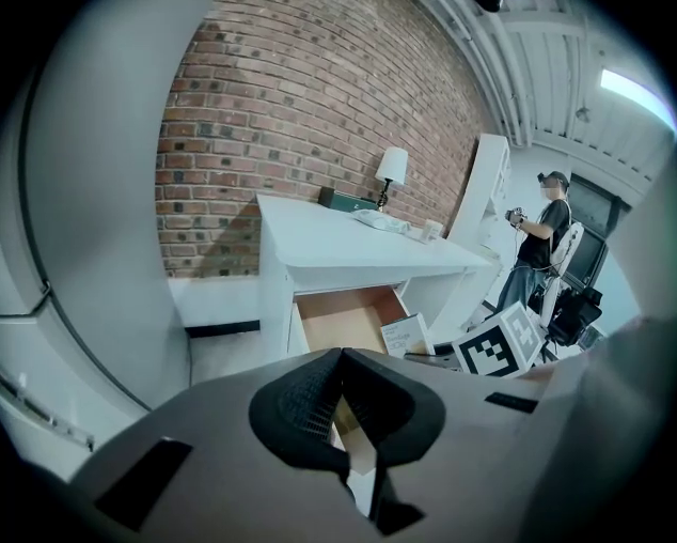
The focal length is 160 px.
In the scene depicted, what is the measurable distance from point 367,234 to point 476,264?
1.830 feet

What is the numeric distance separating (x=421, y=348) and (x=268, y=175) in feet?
2.58

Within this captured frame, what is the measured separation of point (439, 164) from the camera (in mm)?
1063

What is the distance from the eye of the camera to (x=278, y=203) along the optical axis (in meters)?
0.48

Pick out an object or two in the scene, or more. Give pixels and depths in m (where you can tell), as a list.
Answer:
- open drawer (345,316): 0.461 m
- person (542,239)

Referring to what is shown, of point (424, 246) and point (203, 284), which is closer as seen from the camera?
point (424, 246)

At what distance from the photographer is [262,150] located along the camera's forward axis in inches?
21.06

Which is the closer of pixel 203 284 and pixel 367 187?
pixel 203 284

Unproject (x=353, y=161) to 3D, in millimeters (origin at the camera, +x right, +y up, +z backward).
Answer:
(79, 577, -751)

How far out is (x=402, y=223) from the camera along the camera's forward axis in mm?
504

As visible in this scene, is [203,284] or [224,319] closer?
[203,284]

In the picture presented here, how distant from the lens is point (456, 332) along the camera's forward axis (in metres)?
1.40

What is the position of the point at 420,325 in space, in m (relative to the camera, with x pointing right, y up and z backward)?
(0.134, -0.089, -0.242)

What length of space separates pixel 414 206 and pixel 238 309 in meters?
1.42

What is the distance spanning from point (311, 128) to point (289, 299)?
2.445 feet

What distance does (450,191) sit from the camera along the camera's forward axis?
133.0cm

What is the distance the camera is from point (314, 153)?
25.26 inches

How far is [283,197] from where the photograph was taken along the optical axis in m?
0.69
